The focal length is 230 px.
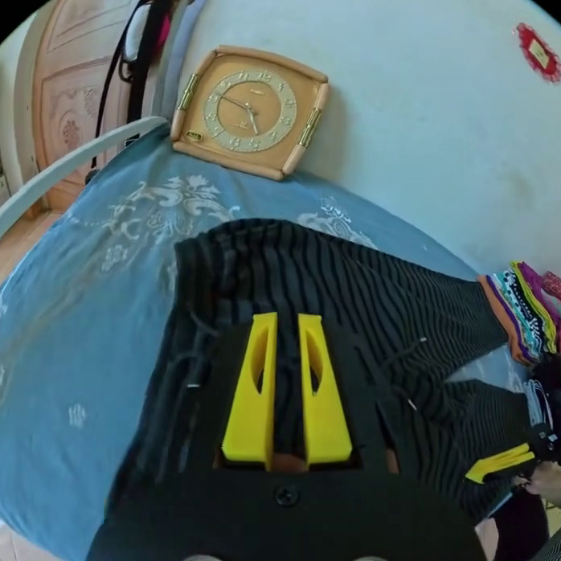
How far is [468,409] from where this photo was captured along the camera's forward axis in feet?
1.10

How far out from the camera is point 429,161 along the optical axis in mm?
730

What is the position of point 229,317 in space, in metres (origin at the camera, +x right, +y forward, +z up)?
(-0.070, 0.301, -0.050)

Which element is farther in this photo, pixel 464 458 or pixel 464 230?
pixel 464 230

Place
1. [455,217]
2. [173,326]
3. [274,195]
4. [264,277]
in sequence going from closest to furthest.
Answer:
[173,326], [264,277], [274,195], [455,217]

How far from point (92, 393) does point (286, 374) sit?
0.26m

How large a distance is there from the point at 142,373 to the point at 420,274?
2.414 feet

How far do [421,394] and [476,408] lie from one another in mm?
235

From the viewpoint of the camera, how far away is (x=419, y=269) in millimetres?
642

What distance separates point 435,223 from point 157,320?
1143 mm

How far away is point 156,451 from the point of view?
16.5 centimetres

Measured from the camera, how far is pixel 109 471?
5.89 inches

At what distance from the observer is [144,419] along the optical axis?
189 millimetres

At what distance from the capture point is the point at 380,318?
0.44m

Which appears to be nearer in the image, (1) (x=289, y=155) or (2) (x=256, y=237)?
(2) (x=256, y=237)

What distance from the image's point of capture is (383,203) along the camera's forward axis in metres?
0.90

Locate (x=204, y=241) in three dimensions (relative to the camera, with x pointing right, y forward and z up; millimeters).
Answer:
(-120, 350, 64)

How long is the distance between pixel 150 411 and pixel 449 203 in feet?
3.99

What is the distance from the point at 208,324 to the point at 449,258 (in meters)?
1.12

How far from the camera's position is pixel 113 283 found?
0.31 meters

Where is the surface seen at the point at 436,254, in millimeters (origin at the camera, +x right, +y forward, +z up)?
(679, 856, 142)

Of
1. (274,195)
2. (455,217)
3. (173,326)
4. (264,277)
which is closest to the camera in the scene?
(173,326)

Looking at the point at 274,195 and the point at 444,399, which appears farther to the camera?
the point at 274,195
